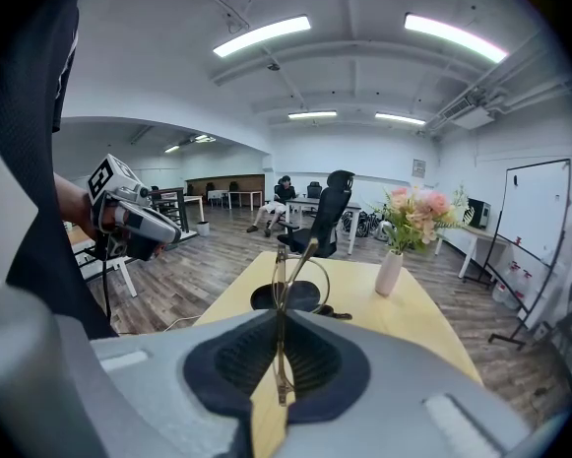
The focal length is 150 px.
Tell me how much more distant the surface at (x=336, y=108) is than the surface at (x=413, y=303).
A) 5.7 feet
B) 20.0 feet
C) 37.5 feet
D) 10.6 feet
D)
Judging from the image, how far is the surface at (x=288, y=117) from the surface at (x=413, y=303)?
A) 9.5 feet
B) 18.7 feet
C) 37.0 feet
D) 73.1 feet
B)
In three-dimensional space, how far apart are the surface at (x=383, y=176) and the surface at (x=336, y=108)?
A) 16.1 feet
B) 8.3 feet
B)
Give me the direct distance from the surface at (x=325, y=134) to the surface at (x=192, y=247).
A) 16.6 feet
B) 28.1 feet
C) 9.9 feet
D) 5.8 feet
A)
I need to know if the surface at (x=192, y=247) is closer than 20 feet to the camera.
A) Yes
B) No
A)
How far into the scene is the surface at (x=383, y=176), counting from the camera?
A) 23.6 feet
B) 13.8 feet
B)
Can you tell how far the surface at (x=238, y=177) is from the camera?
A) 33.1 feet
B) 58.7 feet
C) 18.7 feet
C)
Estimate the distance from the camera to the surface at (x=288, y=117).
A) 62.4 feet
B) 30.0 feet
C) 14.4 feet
C)
